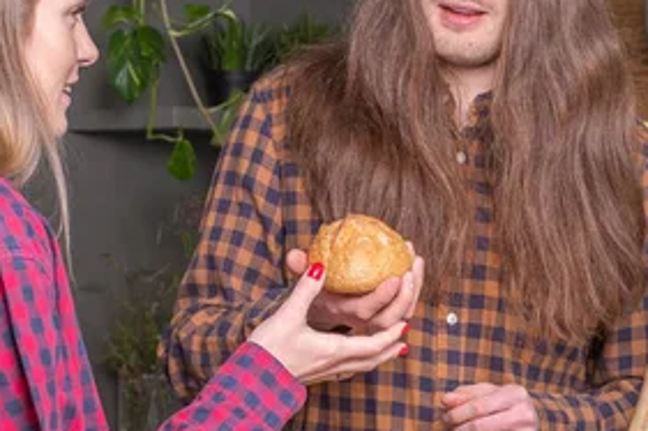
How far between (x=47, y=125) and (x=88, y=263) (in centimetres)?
229

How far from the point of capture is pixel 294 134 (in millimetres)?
2035

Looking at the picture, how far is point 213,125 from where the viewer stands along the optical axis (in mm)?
3532

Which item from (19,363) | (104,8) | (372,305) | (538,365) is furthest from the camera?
(104,8)

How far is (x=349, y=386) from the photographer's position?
6.45ft

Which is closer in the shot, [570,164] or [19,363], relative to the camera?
[19,363]

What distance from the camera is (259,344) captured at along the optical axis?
1.50 meters

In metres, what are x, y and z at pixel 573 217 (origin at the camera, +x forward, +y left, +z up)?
(2.00, -0.26, 0.00)

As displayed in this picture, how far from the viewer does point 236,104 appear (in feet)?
11.8

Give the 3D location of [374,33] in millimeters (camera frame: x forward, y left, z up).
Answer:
(2055, -54, 195)

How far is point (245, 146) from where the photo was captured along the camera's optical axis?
2.03m

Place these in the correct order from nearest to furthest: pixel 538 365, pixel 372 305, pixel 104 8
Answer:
pixel 372 305 < pixel 538 365 < pixel 104 8

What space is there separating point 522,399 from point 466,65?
0.40 metres

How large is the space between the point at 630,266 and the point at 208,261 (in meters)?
0.45

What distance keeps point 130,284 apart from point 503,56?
1.87 meters

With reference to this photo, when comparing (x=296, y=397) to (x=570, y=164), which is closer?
(x=296, y=397)

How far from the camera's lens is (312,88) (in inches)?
81.7

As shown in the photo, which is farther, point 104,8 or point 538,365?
point 104,8

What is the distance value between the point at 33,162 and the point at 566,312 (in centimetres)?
69

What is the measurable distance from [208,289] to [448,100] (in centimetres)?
33

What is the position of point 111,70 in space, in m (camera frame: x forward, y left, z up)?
(3.57, 0.39, 0.27)

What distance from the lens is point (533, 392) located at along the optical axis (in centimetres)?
194

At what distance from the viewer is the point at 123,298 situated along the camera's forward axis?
3.78m
